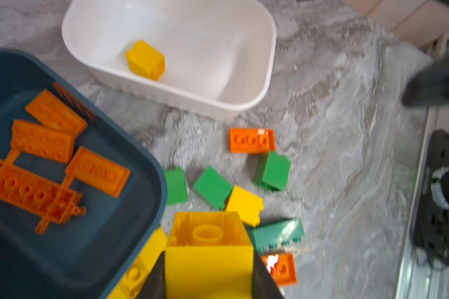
If a curtain were drawn across the photo starting from the right edge, would the yellow cube near [143, 59] be hidden before the centre is?
No

To correct an aim that landed on the yellow cube near [143, 59] when the yellow brick near [246, 203] was the target, which way in the image should it move, left or right?
Right

Reading the picture as a north-up map, is the yellow cube near [143, 59] further south than the yellow brick near [246, 203]?
No

